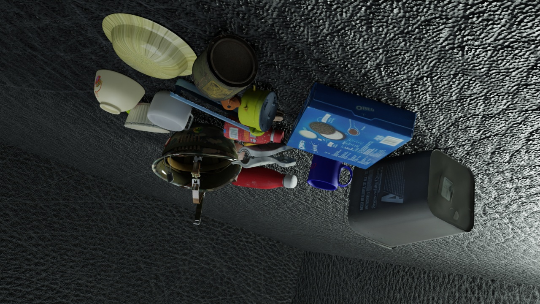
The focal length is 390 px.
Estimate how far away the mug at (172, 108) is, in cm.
93.9
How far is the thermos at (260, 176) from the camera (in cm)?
129.4
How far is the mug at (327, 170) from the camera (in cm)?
101.4
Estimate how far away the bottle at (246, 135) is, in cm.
91.9
